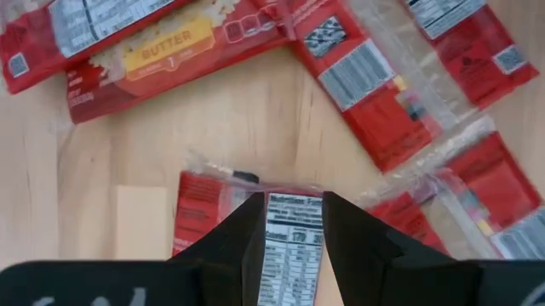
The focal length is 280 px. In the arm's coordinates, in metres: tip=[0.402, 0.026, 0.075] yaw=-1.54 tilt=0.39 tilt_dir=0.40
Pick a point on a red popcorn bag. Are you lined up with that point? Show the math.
Red popcorn bag: pixel (215, 33)
Going straight down, the gripper lands at: (303, 182)
Offset right in the picture ≈ -0.052 m
Offset up in the picture ≈ 0.092 m
Picture right, in the arm's axes = (cos(yaw), sin(yaw)) = (cos(-1.54), sin(-1.54)) = (0.031, -1.000)
Picture up, in the arm's axes = (-sin(yaw), cos(yaw)) = (1.000, 0.031)
Move = offset right * picture right + offset up * picture up = -0.052 * (0.031, -1.000) + 0.092 * (1.000, 0.031) = (0.090, 0.055) m
Goal = tip + move = (0.402, 0.026) + (0.090, 0.055) = (0.492, 0.081) m
Distance to move = sqrt(0.090^2 + 0.055^2) = 0.105 m
Lined up (within 0.02 m)? 0.105 >= 0.02, so no
